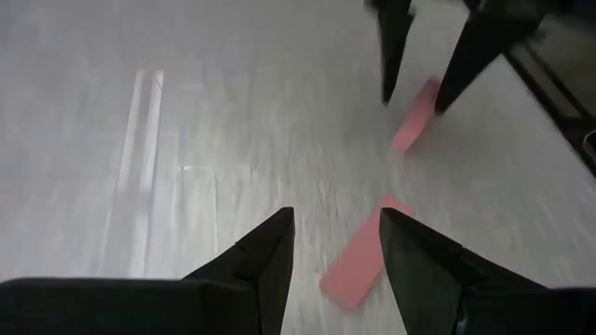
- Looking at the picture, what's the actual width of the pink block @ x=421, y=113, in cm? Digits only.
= 1.8
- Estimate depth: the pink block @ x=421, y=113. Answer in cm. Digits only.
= 24.4
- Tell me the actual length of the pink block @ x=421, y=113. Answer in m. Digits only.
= 0.063
